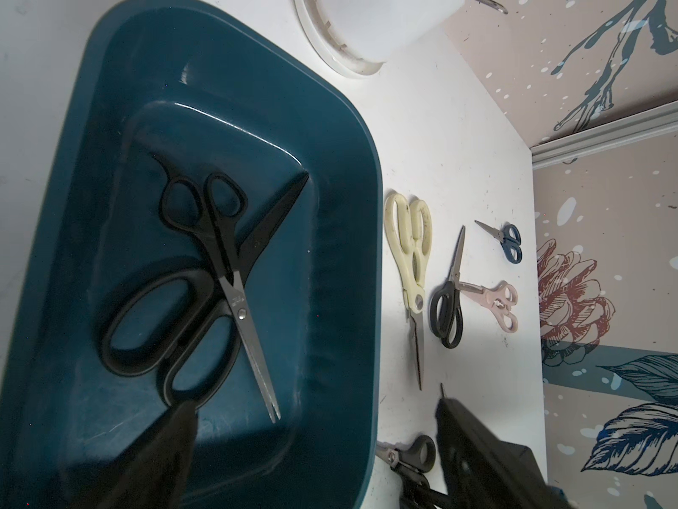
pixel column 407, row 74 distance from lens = 38 cm
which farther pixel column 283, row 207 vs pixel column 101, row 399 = pixel column 283, row 207
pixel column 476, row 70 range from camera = 58 cm
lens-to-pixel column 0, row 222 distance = 12 cm
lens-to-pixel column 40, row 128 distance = 13 cm
